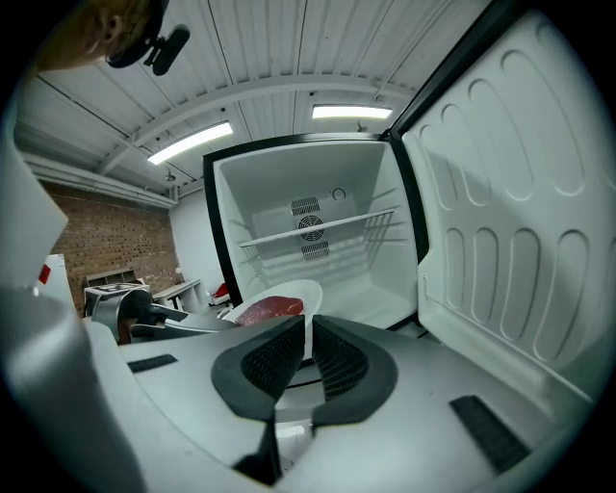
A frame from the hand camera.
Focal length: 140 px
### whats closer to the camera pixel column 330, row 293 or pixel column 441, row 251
pixel column 441, row 251

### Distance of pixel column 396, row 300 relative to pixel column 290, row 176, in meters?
~0.434 m

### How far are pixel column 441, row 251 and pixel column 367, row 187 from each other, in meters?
~0.264 m

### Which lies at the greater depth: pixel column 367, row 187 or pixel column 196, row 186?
pixel column 196, row 186

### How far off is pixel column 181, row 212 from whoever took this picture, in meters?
~2.753 m

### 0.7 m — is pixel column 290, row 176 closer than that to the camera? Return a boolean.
true

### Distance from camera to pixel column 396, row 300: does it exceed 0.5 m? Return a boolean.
false

